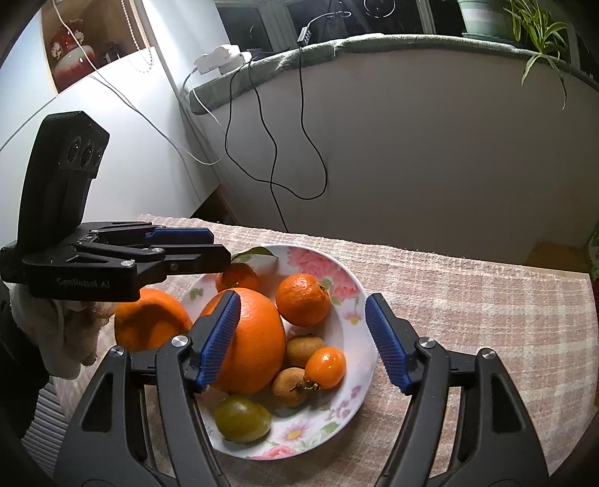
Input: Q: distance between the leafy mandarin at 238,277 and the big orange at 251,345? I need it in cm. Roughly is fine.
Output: About 7 centimetres
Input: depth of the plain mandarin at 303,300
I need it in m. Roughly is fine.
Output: About 0.15 metres
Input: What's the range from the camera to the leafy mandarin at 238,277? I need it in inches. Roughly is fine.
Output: About 7 inches
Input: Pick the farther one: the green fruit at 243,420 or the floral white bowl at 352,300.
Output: The floral white bowl
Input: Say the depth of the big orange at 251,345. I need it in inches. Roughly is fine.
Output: About 5 inches
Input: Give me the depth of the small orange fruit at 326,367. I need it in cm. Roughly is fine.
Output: About 12 centimetres
